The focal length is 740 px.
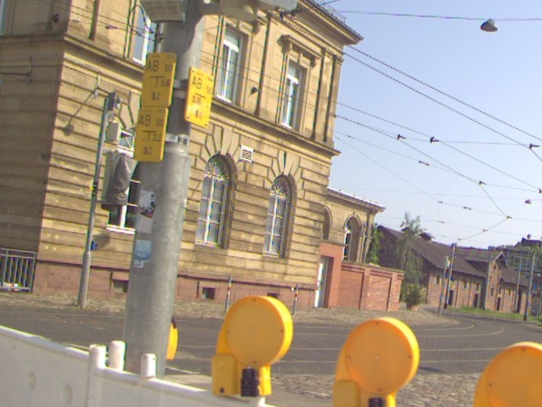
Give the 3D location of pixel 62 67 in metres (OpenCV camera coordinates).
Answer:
(-4.83, -3.04, 18.97)

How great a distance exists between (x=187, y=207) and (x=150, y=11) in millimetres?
712

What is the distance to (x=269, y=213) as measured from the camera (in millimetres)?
26127

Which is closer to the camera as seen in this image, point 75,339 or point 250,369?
point 250,369

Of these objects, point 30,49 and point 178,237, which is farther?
point 30,49

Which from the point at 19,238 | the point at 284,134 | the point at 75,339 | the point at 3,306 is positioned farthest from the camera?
the point at 284,134

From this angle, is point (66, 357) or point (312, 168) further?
point (312, 168)

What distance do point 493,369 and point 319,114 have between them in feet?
48.8

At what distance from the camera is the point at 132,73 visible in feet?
67.7

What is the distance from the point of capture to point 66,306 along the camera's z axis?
16816mm

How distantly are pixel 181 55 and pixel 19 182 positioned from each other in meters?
17.3

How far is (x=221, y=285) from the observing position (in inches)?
938

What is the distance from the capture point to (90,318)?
14635 millimetres

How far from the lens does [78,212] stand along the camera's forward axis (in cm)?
1950

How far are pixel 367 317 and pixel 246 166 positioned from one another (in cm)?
767

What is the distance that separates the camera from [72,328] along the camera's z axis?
41.1ft

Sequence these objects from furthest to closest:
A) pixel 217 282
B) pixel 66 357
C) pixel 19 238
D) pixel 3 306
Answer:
pixel 217 282 → pixel 19 238 → pixel 3 306 → pixel 66 357

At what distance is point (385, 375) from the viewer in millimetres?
11283

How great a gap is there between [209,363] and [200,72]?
25.5ft

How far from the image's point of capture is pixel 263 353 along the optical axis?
12225 mm

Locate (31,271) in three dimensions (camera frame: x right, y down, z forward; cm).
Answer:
(-553, 160, 1844)

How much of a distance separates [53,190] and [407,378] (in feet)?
35.7

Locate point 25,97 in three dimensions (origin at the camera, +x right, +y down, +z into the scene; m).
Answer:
(-5.91, -2.42, 19.69)
